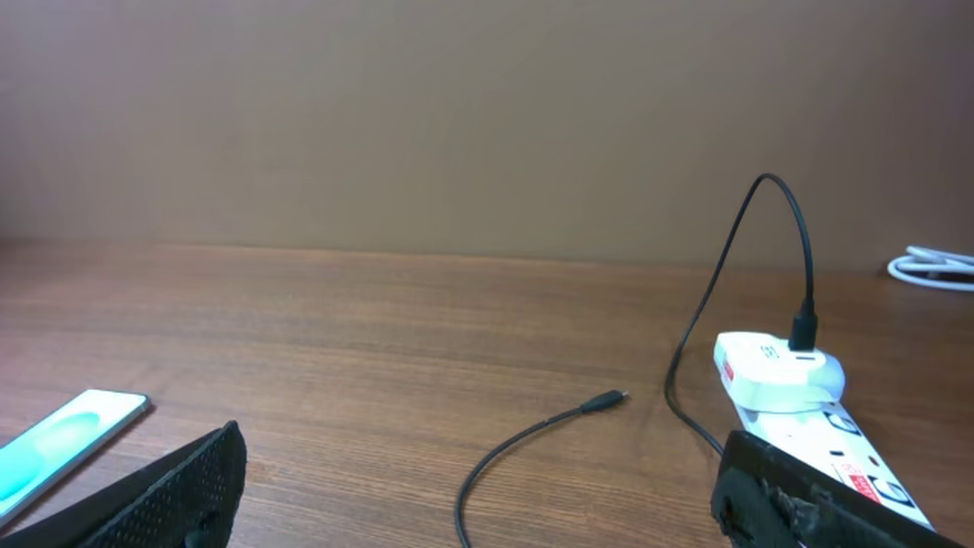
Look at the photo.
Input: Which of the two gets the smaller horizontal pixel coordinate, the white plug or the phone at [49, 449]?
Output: the phone
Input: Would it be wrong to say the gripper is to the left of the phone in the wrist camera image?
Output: yes
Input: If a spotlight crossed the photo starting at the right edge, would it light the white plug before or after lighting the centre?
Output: before
